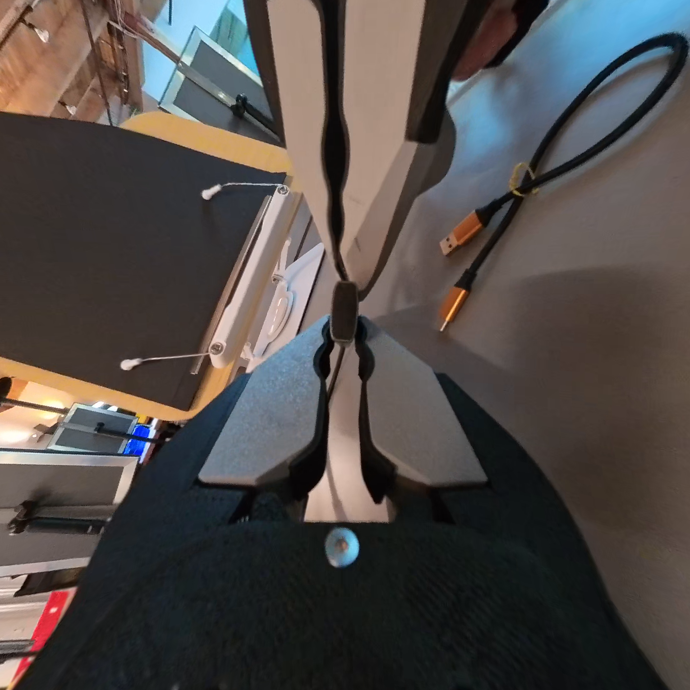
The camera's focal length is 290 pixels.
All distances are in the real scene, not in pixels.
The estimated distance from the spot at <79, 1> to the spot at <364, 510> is 675.6 centimetres.
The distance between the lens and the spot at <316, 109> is 9.7 centimetres.
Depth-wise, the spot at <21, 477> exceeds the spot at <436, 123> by 46.1 centimetres.
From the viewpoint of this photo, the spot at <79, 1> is 376.5 centimetres away.
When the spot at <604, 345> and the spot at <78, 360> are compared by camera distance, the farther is the spot at <78, 360>.
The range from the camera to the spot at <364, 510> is 17.9 centimetres.
